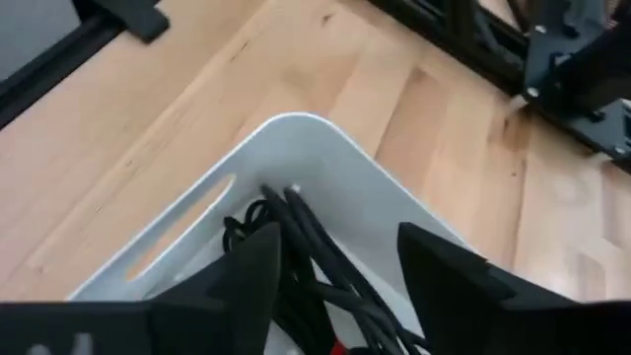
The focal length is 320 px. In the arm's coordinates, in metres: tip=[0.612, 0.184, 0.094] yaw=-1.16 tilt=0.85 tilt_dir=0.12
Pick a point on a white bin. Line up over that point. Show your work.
White bin: pixel (369, 212)
Where the gripper would land: (293, 268)
Gap right in the picture ≈ 0.039 m
Gap up in the picture ≈ 0.030 m
Picture right, in the arm's axes = (cos(yaw), sin(yaw)) = (cos(-1.16), sin(-1.16)) = (0.399, -0.917)
Picture up, in the arm's axes = (-sin(yaw), cos(yaw)) = (0.917, 0.399)
Move = gap right * picture right + gap up * picture up = 0.039 * (0.399, -0.917) + 0.030 * (0.917, 0.399) = (0.043, -0.024) m
Target = tip + move = (0.612, 0.184) + (0.043, -0.024) = (0.655, 0.160) m
Length of the move = sqrt(0.043^2 + (-0.024)^2) = 0.049 m
Lined up to begin with (within 0.02 m)? 0.049 >= 0.02, so no
